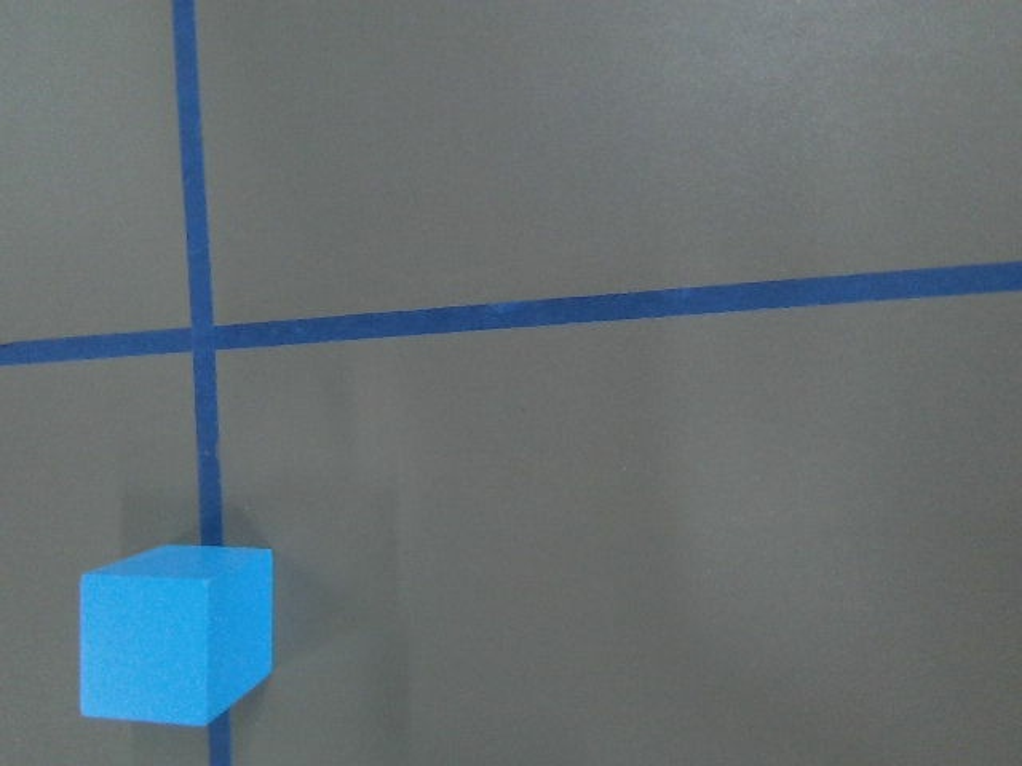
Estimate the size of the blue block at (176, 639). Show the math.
Physical size ≈ 6.7 cm
Opposite edges: (176, 546), (176, 723)
Apparent size = 723 − 546 = 177 px
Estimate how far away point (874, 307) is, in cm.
25.9
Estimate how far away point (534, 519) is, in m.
0.280
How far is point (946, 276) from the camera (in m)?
0.255
